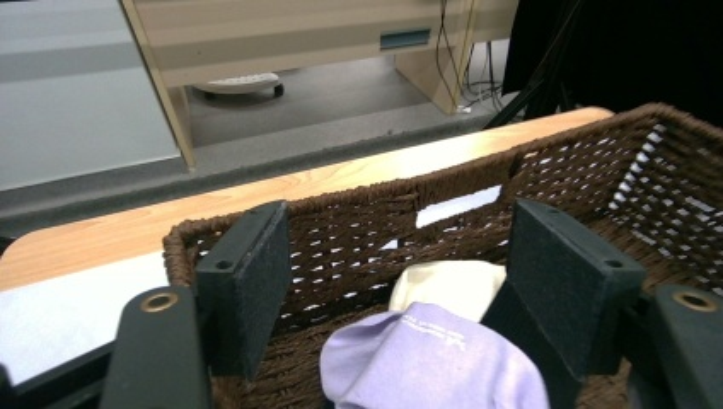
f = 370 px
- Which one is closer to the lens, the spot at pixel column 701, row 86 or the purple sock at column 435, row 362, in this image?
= purple sock at column 435, row 362
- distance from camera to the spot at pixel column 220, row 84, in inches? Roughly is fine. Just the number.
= 68
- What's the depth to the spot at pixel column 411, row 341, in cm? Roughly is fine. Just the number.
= 22
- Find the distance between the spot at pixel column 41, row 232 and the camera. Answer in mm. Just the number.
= 371
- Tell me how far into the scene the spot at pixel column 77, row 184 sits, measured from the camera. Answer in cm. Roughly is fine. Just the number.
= 129
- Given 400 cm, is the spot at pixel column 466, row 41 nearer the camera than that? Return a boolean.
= true
